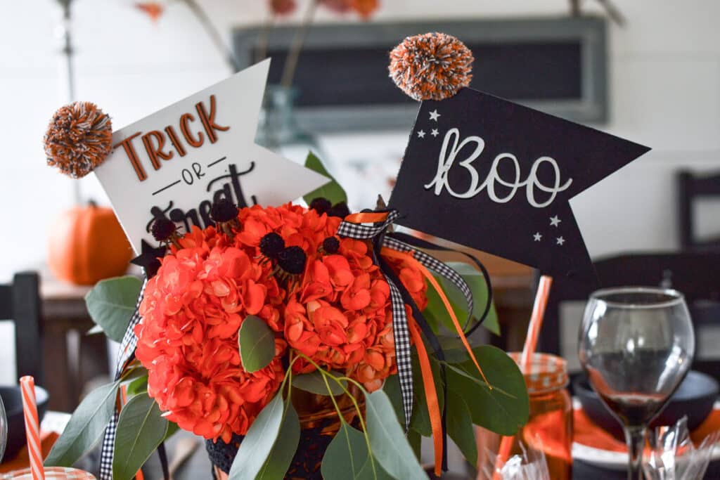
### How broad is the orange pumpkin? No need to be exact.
16 cm

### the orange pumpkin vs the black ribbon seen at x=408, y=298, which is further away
the orange pumpkin

